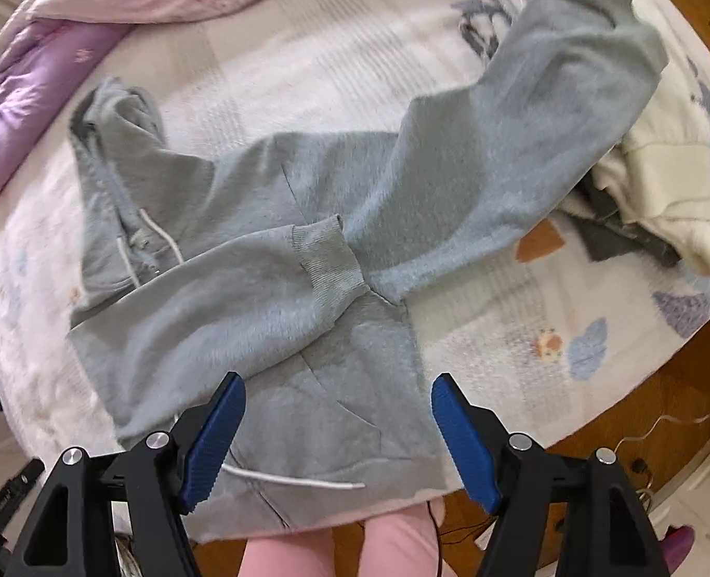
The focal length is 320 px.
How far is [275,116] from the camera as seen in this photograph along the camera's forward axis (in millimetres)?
322

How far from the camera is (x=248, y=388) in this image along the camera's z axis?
31.6cm

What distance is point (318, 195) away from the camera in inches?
11.86

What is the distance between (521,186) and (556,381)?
0.203m

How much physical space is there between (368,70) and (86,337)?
1.751 ft

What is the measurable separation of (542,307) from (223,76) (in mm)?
472

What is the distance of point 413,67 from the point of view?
29.7 cm

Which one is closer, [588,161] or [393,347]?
[588,161]

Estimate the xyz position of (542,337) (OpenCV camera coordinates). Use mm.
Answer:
(192, 49, 285)

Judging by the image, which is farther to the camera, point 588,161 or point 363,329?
point 363,329

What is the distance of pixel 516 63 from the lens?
0.213m

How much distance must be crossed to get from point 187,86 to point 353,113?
0.835ft

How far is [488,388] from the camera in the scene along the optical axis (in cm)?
29.2

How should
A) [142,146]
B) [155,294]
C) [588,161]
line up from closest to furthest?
[588,161]
[142,146]
[155,294]

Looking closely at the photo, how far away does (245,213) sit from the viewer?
12.36 inches

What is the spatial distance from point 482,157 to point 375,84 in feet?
0.475

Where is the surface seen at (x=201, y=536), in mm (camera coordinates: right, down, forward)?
(-231, 383, 341)

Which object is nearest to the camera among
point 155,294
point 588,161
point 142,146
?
point 588,161

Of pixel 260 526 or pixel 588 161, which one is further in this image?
pixel 260 526

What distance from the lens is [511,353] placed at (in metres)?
0.289

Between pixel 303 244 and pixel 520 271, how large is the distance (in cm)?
21.5

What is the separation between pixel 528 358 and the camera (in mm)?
287

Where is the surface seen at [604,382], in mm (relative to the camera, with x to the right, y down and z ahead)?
(291, 105, 277)
